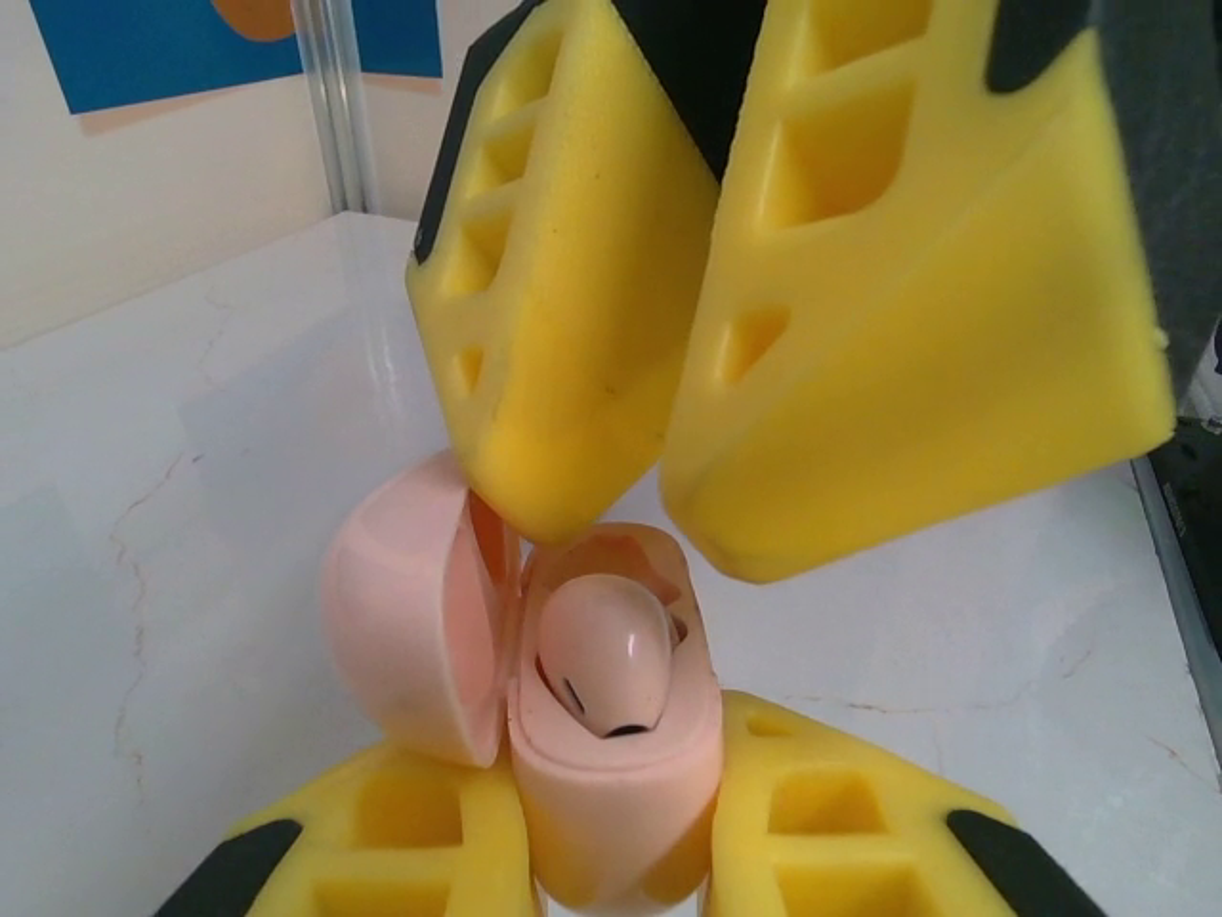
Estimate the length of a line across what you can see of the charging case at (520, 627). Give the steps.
Real size: about 4.3 cm
Endpoints: (376, 489), (712, 812)
Apparent size = sqrt((712 - 376)^2 + (812 - 489)^2) = 466 px
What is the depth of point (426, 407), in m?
0.454
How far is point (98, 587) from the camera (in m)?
0.323
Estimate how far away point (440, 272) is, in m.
0.090
